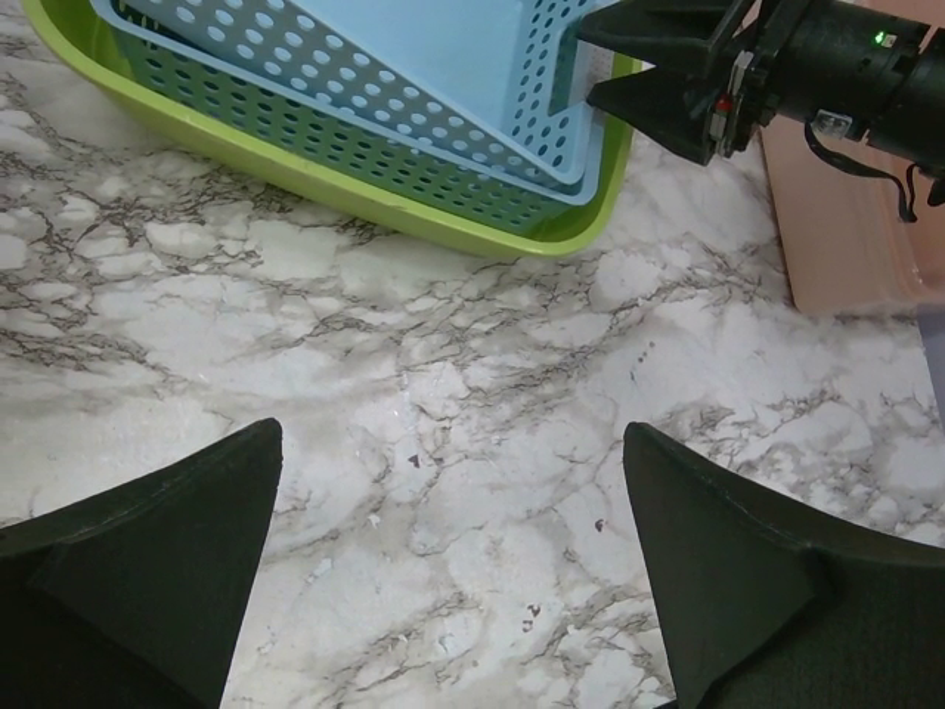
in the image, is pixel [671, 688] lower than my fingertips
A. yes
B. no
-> A
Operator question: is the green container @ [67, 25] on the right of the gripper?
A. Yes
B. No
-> B
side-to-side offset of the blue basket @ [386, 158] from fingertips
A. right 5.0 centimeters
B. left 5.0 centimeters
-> B
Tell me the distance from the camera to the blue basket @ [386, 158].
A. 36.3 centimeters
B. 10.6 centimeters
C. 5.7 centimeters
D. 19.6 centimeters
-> A
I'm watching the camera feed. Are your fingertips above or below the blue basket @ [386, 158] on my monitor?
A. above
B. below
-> B
